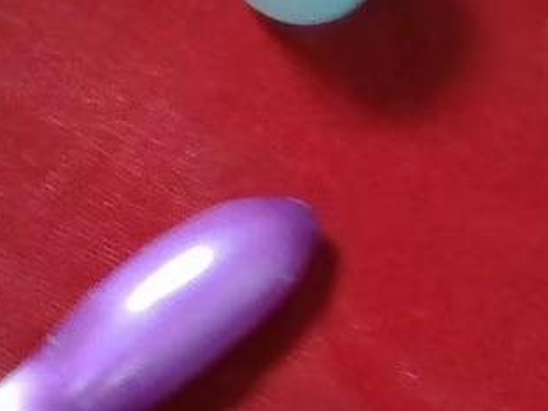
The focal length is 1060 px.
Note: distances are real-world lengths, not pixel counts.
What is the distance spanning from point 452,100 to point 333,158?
0.06m

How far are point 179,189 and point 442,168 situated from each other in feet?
0.36

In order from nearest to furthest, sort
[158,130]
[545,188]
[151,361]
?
[151,361], [545,188], [158,130]

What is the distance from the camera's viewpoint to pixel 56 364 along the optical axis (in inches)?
15.87

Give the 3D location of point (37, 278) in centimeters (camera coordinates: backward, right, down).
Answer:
(-45.3, -9.7, 3.1)

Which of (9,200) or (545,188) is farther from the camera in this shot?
(9,200)

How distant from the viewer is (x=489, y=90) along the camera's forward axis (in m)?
0.44

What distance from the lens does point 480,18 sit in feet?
1.47

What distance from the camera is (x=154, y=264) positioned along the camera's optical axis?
0.40 meters

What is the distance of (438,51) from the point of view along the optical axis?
1.464 feet

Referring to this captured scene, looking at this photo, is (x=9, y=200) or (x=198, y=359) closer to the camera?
(x=198, y=359)

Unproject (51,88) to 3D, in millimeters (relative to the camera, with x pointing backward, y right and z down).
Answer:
(-470, -94, -50)

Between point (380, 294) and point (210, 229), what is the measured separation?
7.6cm

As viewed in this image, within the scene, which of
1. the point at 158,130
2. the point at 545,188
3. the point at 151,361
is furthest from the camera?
the point at 158,130

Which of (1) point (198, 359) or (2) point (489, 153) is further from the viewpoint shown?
(2) point (489, 153)

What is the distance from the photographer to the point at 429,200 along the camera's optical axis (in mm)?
432

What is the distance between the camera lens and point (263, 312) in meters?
0.41

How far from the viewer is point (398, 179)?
17.19 inches

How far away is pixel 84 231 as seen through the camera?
0.45m

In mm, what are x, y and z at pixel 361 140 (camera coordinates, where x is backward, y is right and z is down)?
(-443, 36, -27)

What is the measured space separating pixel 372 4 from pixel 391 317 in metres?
0.13

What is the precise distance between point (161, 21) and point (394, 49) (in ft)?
0.33

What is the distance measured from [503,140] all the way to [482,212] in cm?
3.1
